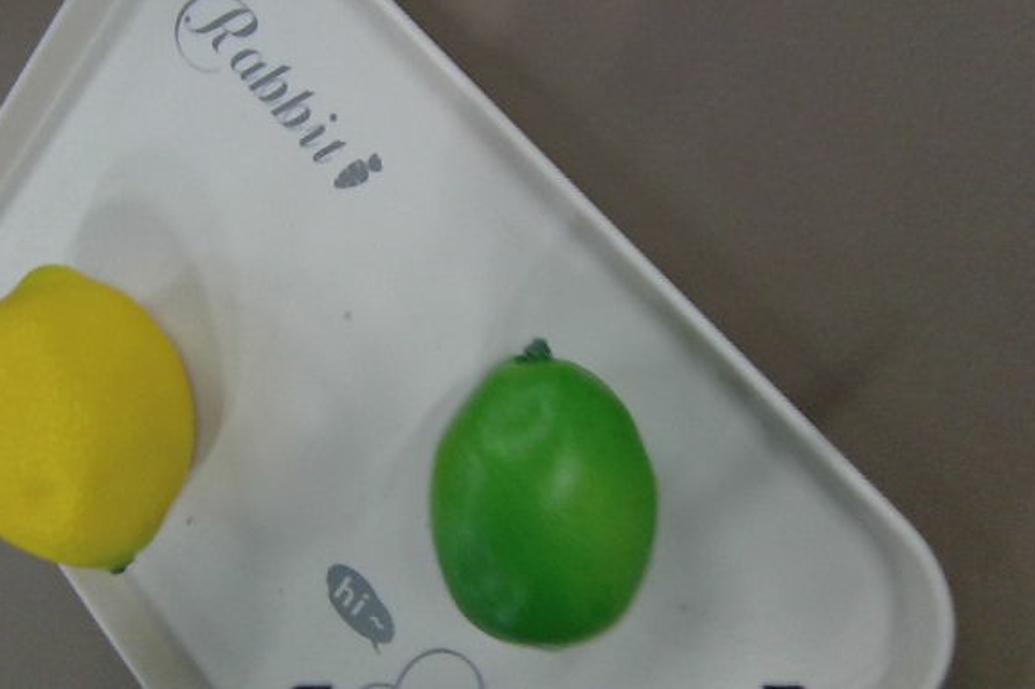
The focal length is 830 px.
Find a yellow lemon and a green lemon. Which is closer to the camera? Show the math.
Yellow lemon: at (67, 405), depth: about 22.5 cm
Green lemon: at (544, 492), depth: about 18.2 cm
Comparison: 18.2 < 22.5
Answer: green lemon
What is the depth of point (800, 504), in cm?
20.4
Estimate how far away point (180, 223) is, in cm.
27.2
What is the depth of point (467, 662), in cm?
24.3
